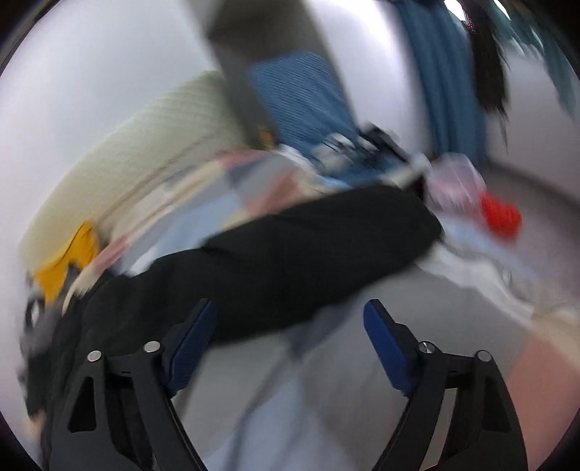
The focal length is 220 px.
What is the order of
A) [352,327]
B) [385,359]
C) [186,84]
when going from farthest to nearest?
[186,84] > [352,327] > [385,359]

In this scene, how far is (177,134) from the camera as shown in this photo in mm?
929

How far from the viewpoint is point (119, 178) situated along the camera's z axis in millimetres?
870

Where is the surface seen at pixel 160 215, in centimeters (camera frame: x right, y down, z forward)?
(-44.6, -9.2, 69.1)

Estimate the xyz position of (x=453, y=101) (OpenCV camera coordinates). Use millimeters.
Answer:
(1039, -869, 885)

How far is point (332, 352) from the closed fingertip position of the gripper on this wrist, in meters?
0.102

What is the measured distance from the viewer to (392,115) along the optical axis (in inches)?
38.11

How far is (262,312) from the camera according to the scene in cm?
22.4

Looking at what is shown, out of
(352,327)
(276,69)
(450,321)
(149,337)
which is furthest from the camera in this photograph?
(276,69)

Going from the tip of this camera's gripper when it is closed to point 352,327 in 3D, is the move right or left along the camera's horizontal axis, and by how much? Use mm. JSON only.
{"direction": "right", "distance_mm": 64}

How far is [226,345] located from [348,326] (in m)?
0.145

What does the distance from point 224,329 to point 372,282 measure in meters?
0.170

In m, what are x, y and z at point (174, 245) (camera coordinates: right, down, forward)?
(-0.274, 0.011, 0.496)

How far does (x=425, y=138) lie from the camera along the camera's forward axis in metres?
1.172

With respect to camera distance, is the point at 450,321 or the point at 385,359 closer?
the point at 385,359

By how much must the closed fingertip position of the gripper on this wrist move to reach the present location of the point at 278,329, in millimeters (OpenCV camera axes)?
(-10, 60, 101)

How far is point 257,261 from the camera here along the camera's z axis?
25.0cm

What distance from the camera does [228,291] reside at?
24.4 cm

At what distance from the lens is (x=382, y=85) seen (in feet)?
2.831

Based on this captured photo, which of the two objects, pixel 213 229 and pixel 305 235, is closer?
pixel 305 235

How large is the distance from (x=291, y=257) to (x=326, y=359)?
0.374ft

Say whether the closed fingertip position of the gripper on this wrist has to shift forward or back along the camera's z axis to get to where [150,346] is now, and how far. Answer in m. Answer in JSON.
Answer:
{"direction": "back", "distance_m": 0.062}

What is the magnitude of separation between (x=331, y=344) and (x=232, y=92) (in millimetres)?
1214

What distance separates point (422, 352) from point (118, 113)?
1386 millimetres

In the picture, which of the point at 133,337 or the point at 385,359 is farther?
the point at 133,337

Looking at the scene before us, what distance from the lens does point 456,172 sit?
864 mm

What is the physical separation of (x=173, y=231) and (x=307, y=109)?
666 mm
